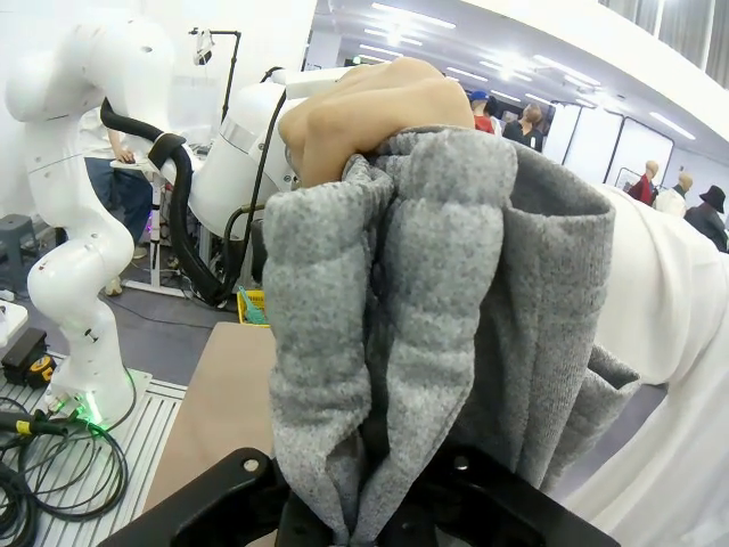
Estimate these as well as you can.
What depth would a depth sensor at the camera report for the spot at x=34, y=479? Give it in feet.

1.7 feet

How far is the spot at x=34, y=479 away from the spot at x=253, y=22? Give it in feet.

13.3 feet

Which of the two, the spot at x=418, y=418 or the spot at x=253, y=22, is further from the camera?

The spot at x=253, y=22

